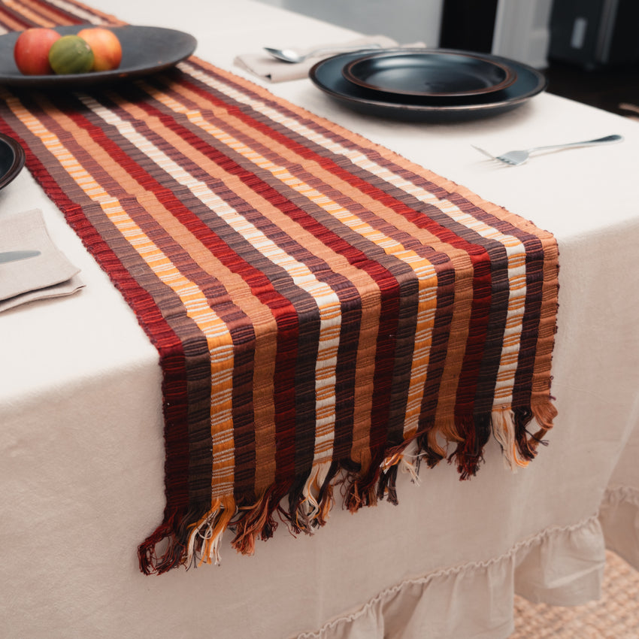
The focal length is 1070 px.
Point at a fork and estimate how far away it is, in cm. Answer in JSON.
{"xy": [526, 152], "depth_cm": 112.6}
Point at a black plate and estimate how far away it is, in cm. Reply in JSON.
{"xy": [424, 105], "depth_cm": 120.8}
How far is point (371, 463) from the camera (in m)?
1.008
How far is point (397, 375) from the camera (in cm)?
97.8
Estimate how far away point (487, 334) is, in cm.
100.1
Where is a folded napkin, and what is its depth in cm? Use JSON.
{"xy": [302, 68], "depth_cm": 138.5}
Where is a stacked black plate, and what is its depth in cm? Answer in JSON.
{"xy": [427, 84], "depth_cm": 130.8}
